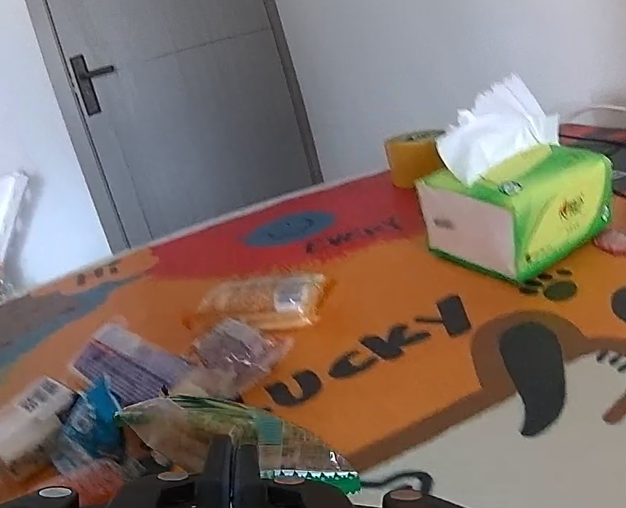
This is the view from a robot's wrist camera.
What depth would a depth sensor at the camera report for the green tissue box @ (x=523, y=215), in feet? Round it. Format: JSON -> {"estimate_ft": 1}
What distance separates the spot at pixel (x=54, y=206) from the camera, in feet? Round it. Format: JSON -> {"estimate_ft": 6}
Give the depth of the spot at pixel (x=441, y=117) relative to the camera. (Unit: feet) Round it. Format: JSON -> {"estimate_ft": 4}
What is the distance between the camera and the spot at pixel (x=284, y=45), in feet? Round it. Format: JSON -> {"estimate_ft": 6}
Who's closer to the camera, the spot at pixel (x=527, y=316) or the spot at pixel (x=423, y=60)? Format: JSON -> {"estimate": "spot at pixel (x=527, y=316)"}
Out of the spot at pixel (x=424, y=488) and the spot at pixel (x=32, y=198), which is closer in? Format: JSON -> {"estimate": "spot at pixel (x=424, y=488)"}
